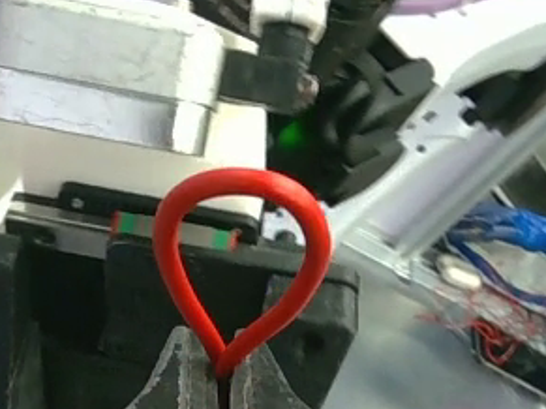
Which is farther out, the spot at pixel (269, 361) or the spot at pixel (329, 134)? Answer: Of the pair the spot at pixel (269, 361) and the spot at pixel (329, 134), the one farther out is the spot at pixel (329, 134).
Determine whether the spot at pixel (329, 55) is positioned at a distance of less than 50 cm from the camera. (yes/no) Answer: yes
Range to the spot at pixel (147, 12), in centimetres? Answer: Along the camera's viewing axis, the spot at pixel (147, 12) is 13 cm out.
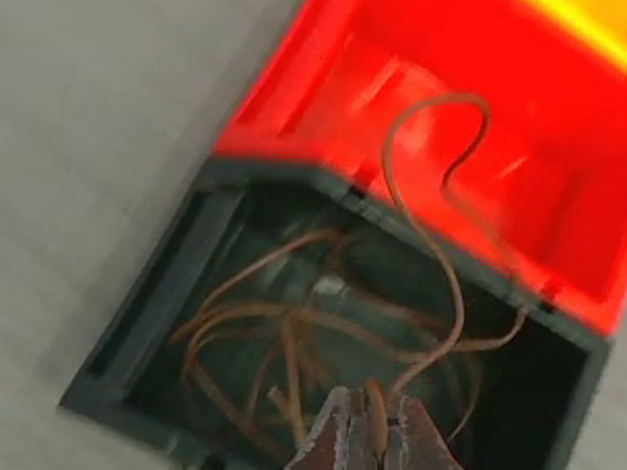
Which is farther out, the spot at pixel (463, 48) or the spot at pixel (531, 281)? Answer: Of the pair the spot at pixel (463, 48) and the spot at pixel (531, 281), the one farther out is the spot at pixel (463, 48).
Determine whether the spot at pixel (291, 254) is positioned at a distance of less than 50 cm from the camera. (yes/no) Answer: yes
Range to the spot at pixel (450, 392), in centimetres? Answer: Along the camera's viewing axis, the spot at pixel (450, 392) is 37 cm out.
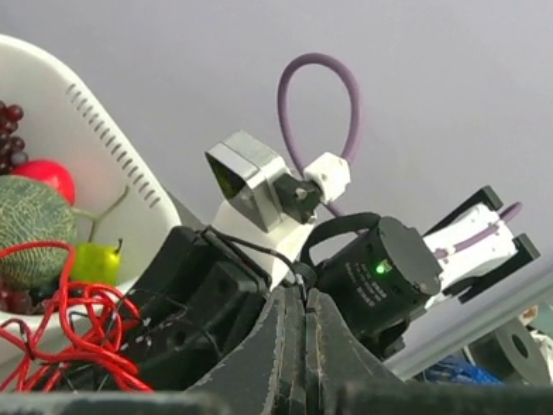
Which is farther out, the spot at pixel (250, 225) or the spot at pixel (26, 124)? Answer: Of the pair the spot at pixel (250, 225) and the spot at pixel (26, 124), the one farther out is the spot at pixel (26, 124).
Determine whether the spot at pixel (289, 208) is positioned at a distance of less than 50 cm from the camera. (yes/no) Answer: yes
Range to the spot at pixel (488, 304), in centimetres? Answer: Along the camera's viewing axis, the spot at pixel (488, 304) is 86 cm out.
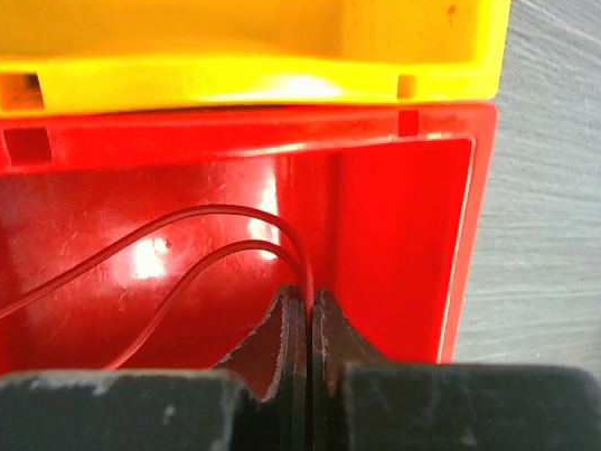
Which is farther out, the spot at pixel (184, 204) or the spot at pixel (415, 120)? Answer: Of the pair the spot at pixel (184, 204) and the spot at pixel (415, 120), the one farther out is the spot at pixel (184, 204).
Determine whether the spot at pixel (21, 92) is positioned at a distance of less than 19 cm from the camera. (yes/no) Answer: yes
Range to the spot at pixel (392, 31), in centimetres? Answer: Along the camera's viewing axis, the spot at pixel (392, 31) is 15 cm out.
